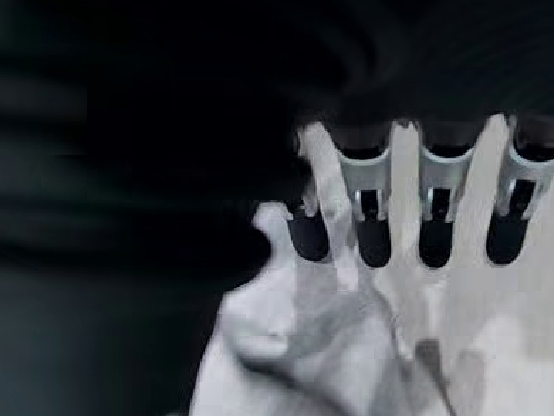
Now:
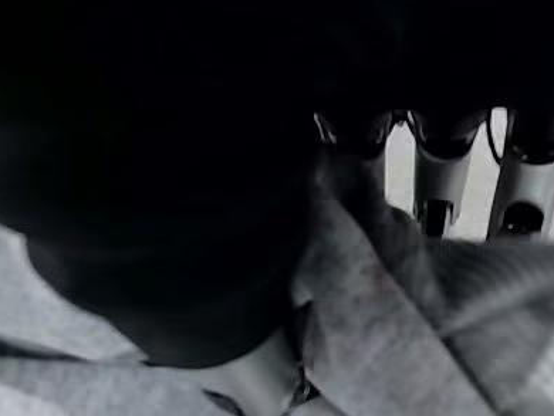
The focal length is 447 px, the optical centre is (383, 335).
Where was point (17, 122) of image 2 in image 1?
on the gripper
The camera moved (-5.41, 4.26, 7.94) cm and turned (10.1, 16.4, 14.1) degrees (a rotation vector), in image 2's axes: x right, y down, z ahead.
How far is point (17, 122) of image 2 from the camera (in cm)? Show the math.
In image 1: it moves with the camera, so can't triangulate
Depth ≈ 4.2 cm
